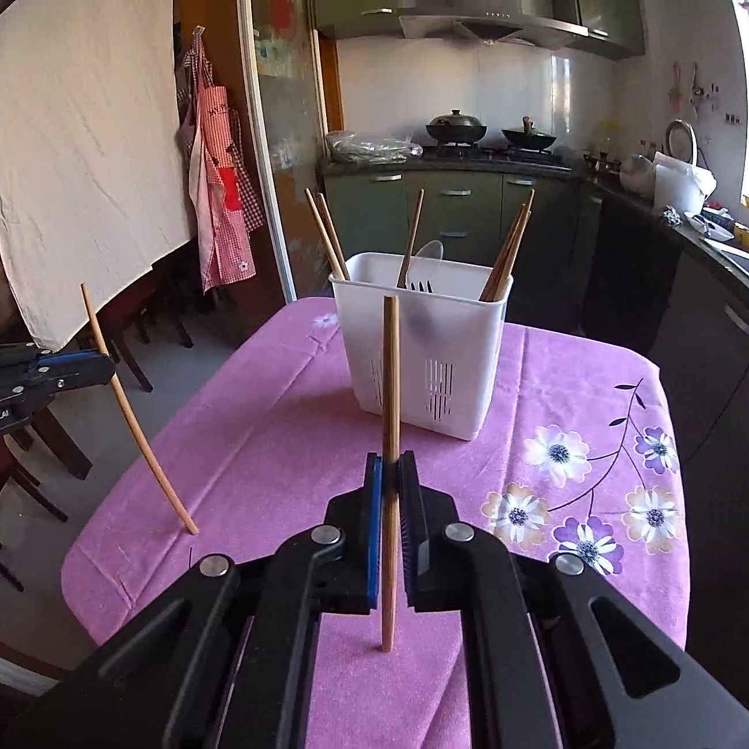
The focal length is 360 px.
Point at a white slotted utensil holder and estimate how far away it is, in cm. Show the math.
Pixel: (422, 352)
Endpoints: (337, 318), (498, 359)
Size in pixels = sqrt((498 - 337)**2 + (359 - 318)**2) = 166 px
Actual size ~ 14.0 cm
Distance = focal length * actual size / size in pixels = 360 * 14.0 / 166 = 30.4 cm
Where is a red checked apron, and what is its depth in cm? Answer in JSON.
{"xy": [220, 190], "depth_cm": 100.1}
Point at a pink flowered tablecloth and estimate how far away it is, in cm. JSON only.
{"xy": [284, 415], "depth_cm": 38.6}
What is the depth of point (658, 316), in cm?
85.9
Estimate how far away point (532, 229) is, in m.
1.558
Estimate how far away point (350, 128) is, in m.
1.744
